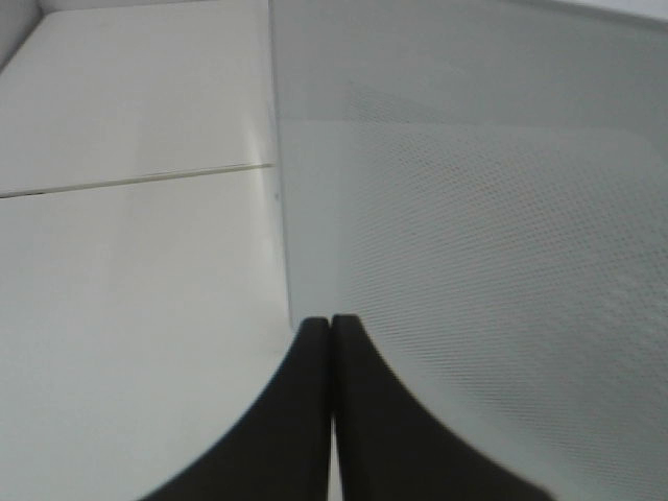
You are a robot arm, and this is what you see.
| pixel x=474, y=377 camera distance | 0.243 metres |
| measured distance pixel x=508, y=235 to pixel x=474, y=377 | 0.083 metres |
| nearer item, pixel x=508, y=235 vs pixel x=50, y=252 | pixel x=508, y=235 |
